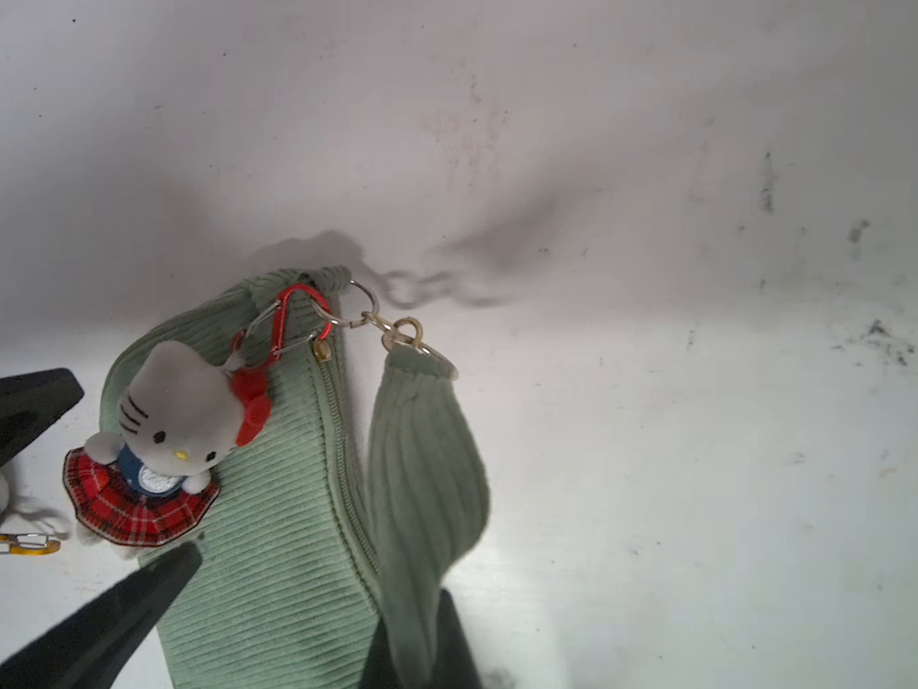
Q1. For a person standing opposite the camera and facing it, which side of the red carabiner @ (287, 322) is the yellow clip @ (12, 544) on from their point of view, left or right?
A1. right

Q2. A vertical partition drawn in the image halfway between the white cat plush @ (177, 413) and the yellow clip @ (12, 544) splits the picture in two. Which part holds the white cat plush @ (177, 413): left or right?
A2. right

